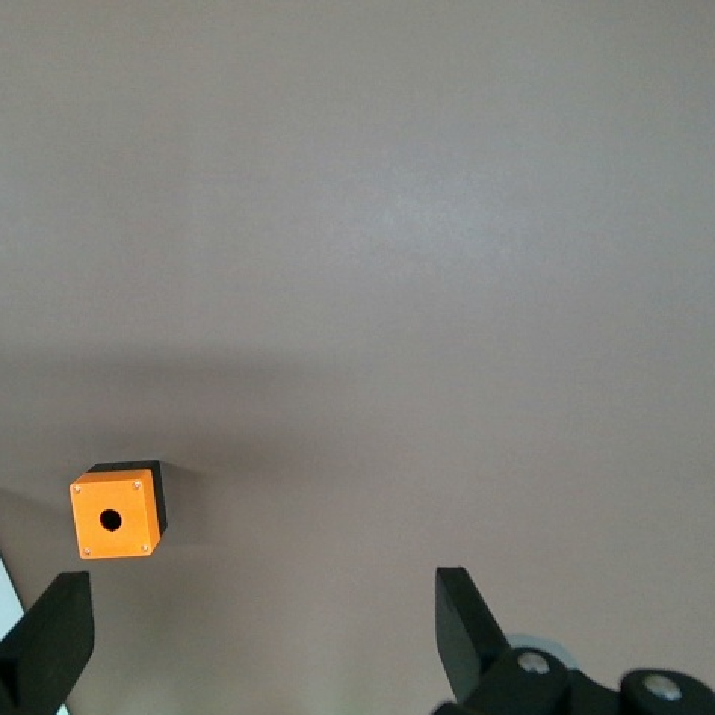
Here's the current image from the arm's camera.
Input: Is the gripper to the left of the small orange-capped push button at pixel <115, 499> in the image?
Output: no
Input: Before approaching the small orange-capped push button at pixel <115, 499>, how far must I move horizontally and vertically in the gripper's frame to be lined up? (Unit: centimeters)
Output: The sideways and vertical offset from the gripper's axis to the small orange-capped push button at pixel <115, 499> is 16 cm left and 11 cm down.
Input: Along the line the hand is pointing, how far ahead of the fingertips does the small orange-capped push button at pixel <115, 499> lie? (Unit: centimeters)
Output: The approach-axis offset between the TCP and the small orange-capped push button at pixel <115, 499> is 38 cm.
